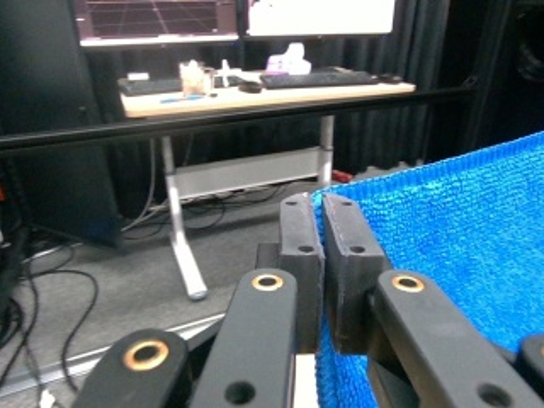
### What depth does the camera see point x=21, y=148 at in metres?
0.80 m

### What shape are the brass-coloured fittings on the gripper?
They are round, like rings.

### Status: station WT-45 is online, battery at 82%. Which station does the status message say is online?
WT-45

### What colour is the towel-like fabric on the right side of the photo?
Bright blue

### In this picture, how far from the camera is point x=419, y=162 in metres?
2.70 m

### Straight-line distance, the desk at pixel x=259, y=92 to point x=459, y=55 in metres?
0.71 m

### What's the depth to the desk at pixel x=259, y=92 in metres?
1.22 m

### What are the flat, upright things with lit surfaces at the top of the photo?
Computer monitors

